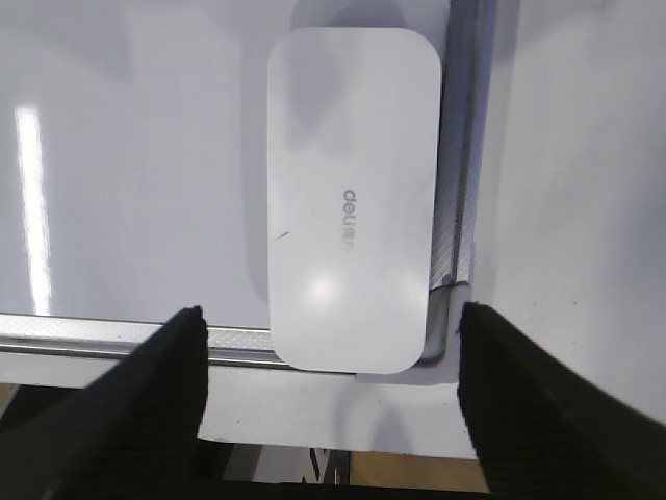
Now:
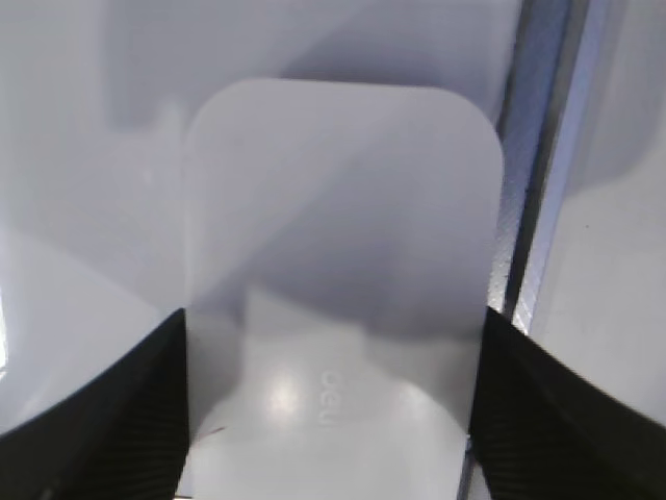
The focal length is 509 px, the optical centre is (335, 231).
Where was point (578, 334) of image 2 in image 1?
[517, 206]
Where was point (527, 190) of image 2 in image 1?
[466, 98]
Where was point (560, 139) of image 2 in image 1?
[482, 63]
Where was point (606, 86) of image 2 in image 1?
[513, 33]
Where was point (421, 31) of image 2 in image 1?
[393, 3]
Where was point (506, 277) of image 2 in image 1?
[458, 158]
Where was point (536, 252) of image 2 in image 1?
[475, 139]
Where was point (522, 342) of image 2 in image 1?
on the gripper
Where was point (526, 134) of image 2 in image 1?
[461, 62]
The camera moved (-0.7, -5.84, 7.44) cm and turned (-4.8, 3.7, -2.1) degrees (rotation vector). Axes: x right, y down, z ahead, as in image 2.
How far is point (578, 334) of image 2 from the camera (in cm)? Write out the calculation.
Match in image 1: (517, 206)
Lens distortion: small
Without the rotation = (517, 206) rotated by (4.8, -3.7, 2.1) degrees = (483, 170)
Shift in y = 170 - 334 = -164 px
Pixels from centre = 170 - 231 = -61 px
Depth = (focal length * move down - pixels from centre * move ahead) / shift = (509 * (-5.84) - (-61) * 7.44) / (-164) = (-2972.56 - (-453.84)) / (-164) = -2518.72 / (-164) = 15.4 cm
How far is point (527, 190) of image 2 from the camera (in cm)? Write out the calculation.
Match in image 1: (466, 98)
Lens distortion: small
Without the rotation = (466, 98) rotated by (4.8, -3.7, 2.1) degrees = (440, 58)
Shift in y = 58 - 190 = -132 px
Pixels from centre = 58 - 231 = -173 px
Depth = (focal length * move down - pixels from centre * move ahead) / shift = (509 * (-5.84) - (-173) * 7.44) / (-132) = (-2972.56 - (-1287.12)) / (-132) = -1685.44 / (-132) = 12.8 cm
